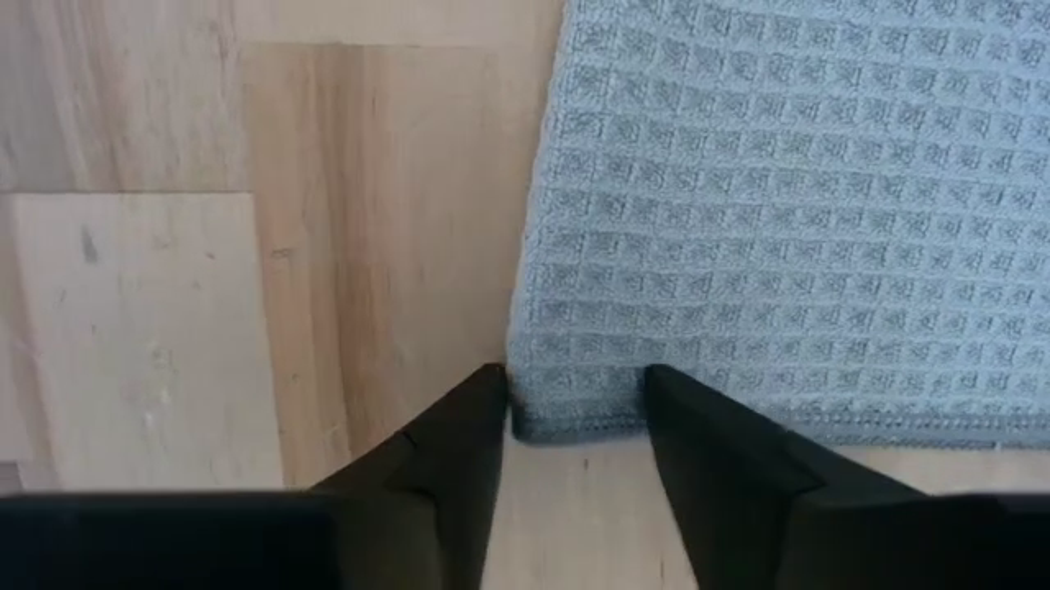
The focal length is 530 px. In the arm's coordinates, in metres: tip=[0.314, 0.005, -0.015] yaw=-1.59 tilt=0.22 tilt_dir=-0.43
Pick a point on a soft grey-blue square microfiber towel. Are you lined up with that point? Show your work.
Soft grey-blue square microfiber towel: pixel (789, 223)
Spot straight below the gripper: (578, 391)
Error right in the picture ≈ 0.040 m
Error up in the picture ≈ 0.034 m
Picture right, in the arm's axes = (cos(yaw), sin(yaw)) = (cos(-1.59), sin(-1.59)) = (-0.019, -1.000)
Picture up, in the arm's axes = (-sin(yaw), cos(yaw)) = (1.000, -0.019)
Move = error right * picture right + error up * picture up = 0.040 * (-0.019, -1.000) + 0.034 * (1.000, -0.019) = (0.033, -0.041) m
New position = tip + move = (0.314, 0.005) + (0.033, -0.041) = (0.347, -0.036) m
Distance to move = sqrt(0.033^2 + (-0.041)^2) = 0.053 m
Lined up (within 0.02 m)? 0.053 >= 0.02, so no
